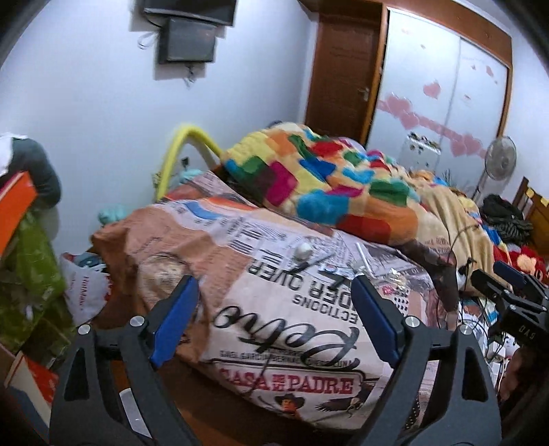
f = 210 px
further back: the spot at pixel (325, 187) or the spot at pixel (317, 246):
the spot at pixel (325, 187)
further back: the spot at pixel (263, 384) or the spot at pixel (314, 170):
the spot at pixel (314, 170)
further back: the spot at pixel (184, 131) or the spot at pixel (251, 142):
the spot at pixel (184, 131)
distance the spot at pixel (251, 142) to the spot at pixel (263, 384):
85.0 cm
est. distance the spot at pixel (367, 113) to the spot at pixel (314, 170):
154.0 cm
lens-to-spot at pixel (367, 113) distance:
179.9 cm
